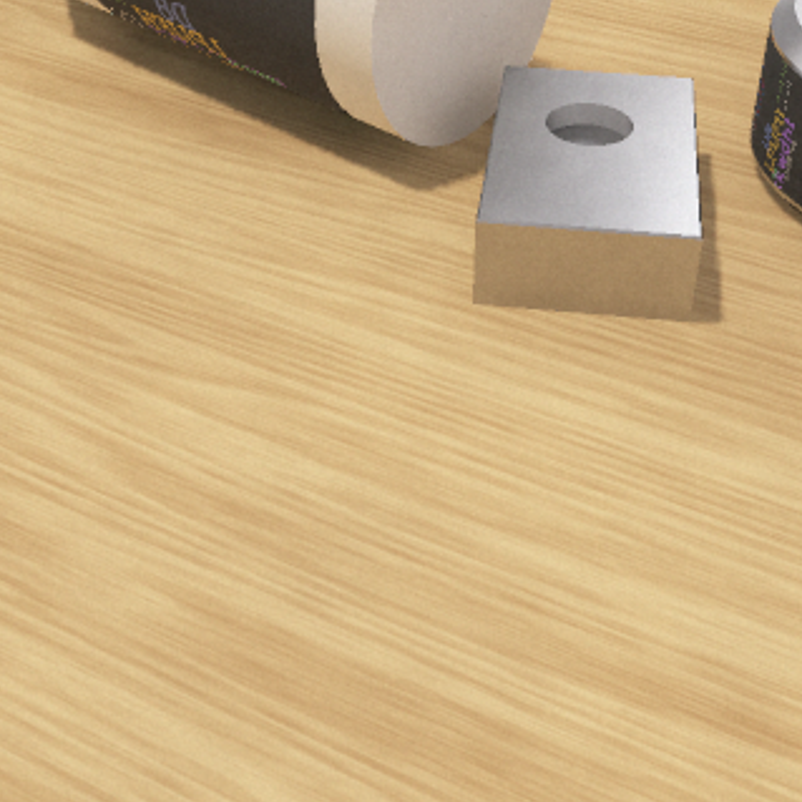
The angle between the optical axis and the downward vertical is 49 degrees.
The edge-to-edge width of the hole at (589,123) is 0.7 in.
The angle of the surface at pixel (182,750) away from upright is 90 degrees.
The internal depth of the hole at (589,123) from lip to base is 0.2 in.
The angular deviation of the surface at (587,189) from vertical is 90 degrees.
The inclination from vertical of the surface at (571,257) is 0 degrees.
